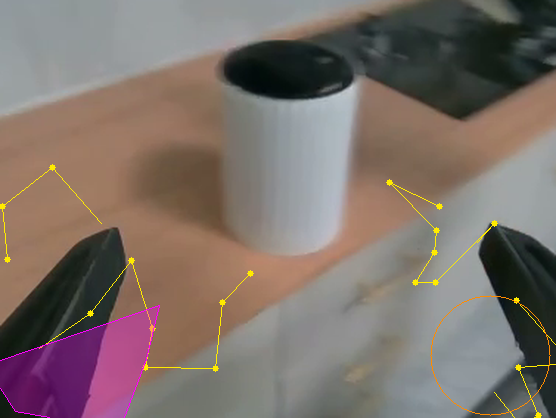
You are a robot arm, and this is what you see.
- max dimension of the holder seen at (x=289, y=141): 240mm
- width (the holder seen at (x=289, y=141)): 134mm
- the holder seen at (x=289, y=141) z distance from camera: 466mm
